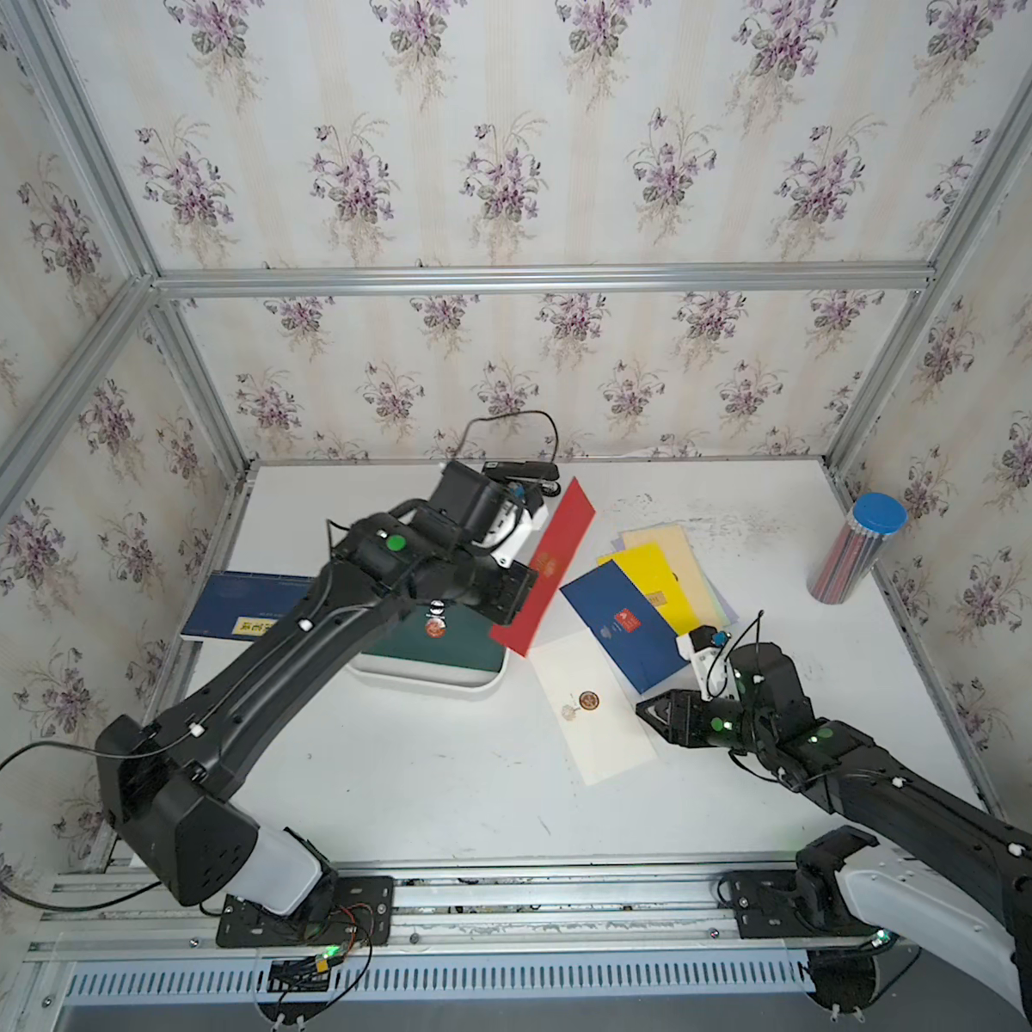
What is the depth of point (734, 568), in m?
1.080
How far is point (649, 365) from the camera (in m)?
1.122
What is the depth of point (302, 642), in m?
0.458
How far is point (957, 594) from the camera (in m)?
0.966
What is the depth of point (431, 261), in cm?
97.7
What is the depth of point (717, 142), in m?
0.854
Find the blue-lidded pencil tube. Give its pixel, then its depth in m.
(843, 562), 0.953 m
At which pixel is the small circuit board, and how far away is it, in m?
(297, 971), 0.717 m
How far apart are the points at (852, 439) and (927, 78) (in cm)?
59.4
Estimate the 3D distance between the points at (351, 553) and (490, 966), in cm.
53.3
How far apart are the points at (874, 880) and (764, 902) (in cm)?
18.6
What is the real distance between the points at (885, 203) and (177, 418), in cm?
116.4
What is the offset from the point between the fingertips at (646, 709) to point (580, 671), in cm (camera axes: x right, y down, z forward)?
-7.8, -2.8, 10.1
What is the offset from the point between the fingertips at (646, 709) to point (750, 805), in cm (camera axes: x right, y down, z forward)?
13.4, 12.0, -2.0
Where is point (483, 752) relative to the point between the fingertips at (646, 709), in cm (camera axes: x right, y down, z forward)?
-22.1, 6.5, 2.2
